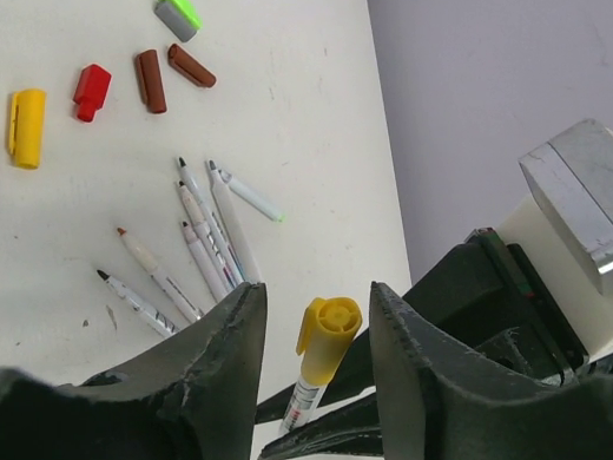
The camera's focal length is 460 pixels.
Estimate depth: the spot at pixel x=158, y=287. Answer in meters. Round it. Answer: 0.30 m
how far away is the spot at pixel x=41, y=307 from the camera in this shot
Answer in meters. Round it. Answer: 0.24 m
Seen from the camera, which is farther off, the spot at pixel x=167, y=295 or the spot at pixel x=470, y=169? Answer: The spot at pixel x=470, y=169
